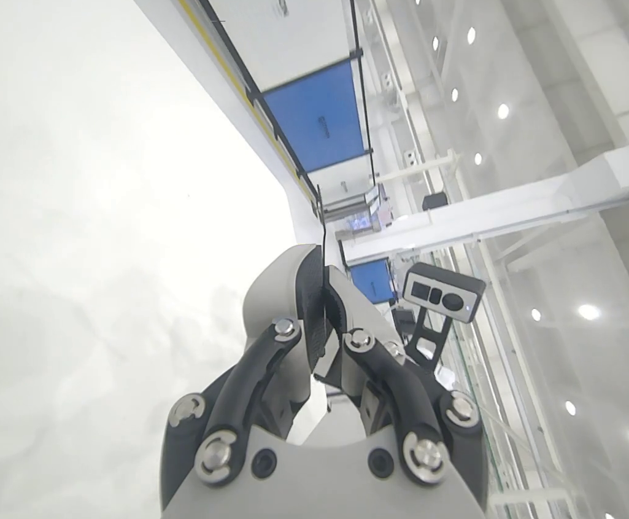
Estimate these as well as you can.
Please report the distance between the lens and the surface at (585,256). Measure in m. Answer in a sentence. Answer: Looking through the camera, the surface at (585,256) is about 3.31 m away.
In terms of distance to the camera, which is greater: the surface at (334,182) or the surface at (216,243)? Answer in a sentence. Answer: Depth comparison of the surface at (334,182) and the surface at (216,243): the farther is the surface at (334,182).
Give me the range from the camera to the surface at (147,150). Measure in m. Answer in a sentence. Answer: The camera sees the surface at (147,150) at a depth of 0.29 m.
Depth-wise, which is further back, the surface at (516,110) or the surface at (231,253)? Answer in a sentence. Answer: Looking at the surface at (516,110) and the surface at (231,253), the one further back is the surface at (516,110).
